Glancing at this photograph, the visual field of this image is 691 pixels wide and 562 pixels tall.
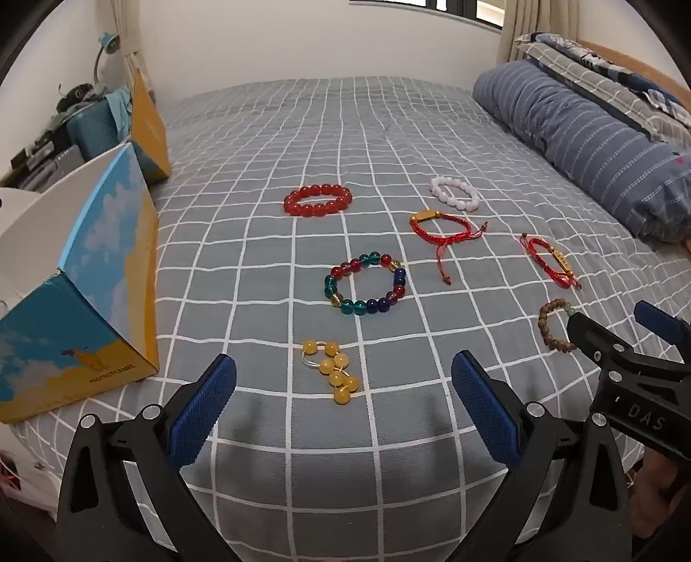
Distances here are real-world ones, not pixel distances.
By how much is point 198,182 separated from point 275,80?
2.967 ft

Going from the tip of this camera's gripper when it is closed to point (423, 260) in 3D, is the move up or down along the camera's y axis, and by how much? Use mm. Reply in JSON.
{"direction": "up", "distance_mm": 56}

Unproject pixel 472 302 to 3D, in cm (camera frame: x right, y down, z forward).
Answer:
(10.8, 1.6, 20.4)

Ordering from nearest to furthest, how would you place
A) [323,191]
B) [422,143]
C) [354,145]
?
[323,191] → [354,145] → [422,143]

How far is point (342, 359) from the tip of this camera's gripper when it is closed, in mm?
43

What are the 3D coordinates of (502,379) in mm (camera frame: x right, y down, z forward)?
(114, 69, 157)

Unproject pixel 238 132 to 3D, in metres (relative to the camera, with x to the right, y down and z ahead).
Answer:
(-0.270, -0.386, 0.563)

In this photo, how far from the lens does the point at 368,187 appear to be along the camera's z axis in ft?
1.059

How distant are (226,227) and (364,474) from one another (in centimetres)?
26.3

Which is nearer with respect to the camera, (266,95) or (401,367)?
(401,367)

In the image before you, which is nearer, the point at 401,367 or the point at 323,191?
the point at 401,367

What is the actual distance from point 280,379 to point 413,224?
0.635ft

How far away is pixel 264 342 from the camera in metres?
0.181

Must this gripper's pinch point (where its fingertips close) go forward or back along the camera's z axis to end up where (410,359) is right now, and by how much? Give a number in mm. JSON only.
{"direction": "forward", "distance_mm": 41}

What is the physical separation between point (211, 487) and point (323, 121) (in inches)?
28.32

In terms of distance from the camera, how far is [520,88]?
20.30 inches

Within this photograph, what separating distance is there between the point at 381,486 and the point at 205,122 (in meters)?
0.997

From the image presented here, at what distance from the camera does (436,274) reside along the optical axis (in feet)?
0.735

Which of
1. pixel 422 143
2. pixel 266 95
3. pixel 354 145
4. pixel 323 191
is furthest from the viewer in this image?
pixel 266 95

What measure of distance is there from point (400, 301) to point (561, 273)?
203 millimetres

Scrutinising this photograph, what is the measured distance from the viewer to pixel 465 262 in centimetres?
23.4

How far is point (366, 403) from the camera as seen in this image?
151 millimetres

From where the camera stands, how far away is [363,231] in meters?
0.258

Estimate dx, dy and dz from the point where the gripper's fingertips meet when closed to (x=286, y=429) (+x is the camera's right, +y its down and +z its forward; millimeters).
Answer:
(-33, 52, 8)

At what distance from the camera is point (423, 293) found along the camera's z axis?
21.1 centimetres

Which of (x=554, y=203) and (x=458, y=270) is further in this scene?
(x=554, y=203)

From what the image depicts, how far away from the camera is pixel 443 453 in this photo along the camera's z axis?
0.125m
